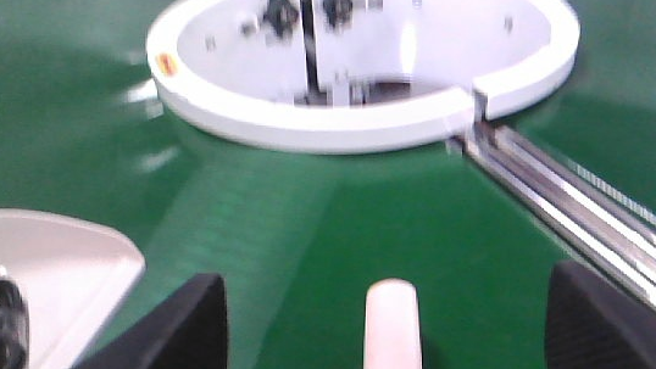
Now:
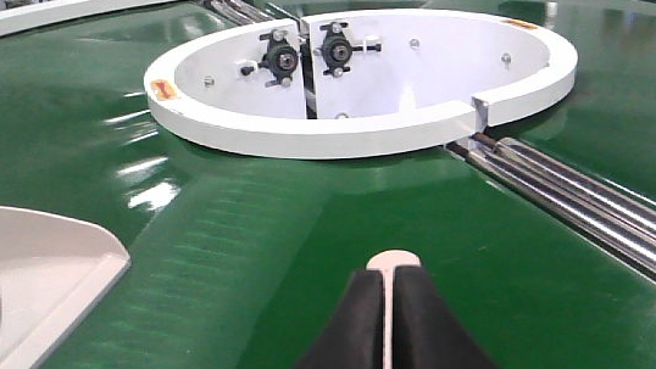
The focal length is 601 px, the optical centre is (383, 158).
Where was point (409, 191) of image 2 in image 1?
[407, 191]
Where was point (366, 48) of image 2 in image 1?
[368, 3]
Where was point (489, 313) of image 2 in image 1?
[478, 333]
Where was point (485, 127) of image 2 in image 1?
[484, 119]
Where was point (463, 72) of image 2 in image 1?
[465, 33]
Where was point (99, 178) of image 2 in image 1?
[108, 166]
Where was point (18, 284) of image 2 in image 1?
[42, 288]
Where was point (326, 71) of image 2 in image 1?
[327, 26]
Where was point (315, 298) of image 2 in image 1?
[318, 312]
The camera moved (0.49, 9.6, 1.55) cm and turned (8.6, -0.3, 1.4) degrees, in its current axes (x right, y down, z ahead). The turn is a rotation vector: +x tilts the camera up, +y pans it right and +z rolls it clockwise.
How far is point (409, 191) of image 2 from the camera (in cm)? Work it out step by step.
Match in image 1: (407, 191)
Lens distortion: small
Corrected for the turn = (407, 191) rotated by (-8.6, 0.3, -1.4) degrees = (413, 282)
Shift in y = 282 − 191 = 91 px
Pixels from centre = 282 − 158 = 124 px
Depth = (focal length × move down − pixels from centre × move ahead) ÷ shift = (601 × 9.6 − 124 × 1.55) ÷ 91 = (5769.6 − 192.2) ÷ 91 = 5577.4 ÷ 91 = 61.3 cm
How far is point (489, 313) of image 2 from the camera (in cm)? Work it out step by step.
Match in image 1: (478, 333)
Lens distortion: small
Corrected for the turn = (478, 333) rotated by (-8.6, 0.3, -1.4) degrees = (492, 434)
Shift in y = 434 − 313 = 121 px
Pixels from centre = 434 − 158 = 276 px
Depth = (focal length × move down − pixels from centre × move ahead) ÷ shift = (601 × 9.6 − 276 × 1.55) ÷ 121 = (5769.6 − 427.8) ÷ 121 = 5341.8 ÷ 121 = 44.1 cm
